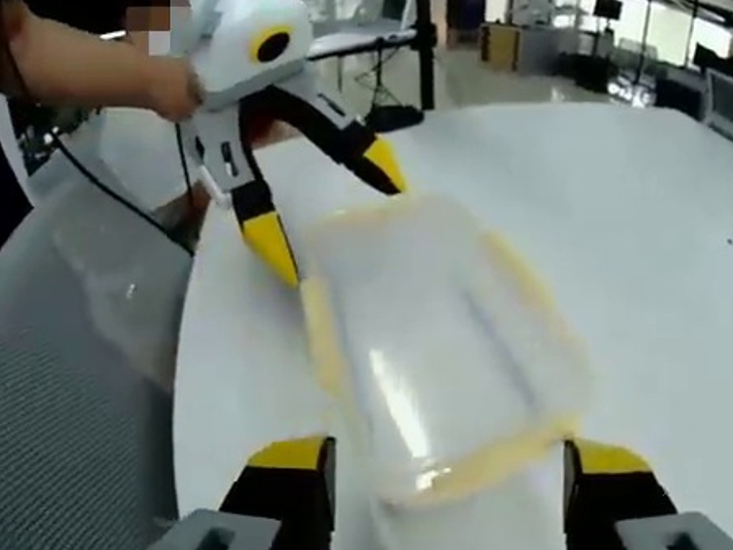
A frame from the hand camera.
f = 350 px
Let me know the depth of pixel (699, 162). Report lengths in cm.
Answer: 38.1cm or so.
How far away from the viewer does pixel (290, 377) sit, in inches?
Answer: I'd estimate 8.9in.
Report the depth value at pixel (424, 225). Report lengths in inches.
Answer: Looks like 12.6in.
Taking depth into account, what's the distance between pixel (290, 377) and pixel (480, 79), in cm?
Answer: I'd say 459.5cm.
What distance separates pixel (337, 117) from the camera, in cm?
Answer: Approximately 22.2cm.
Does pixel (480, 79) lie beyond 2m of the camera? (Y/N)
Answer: Y.
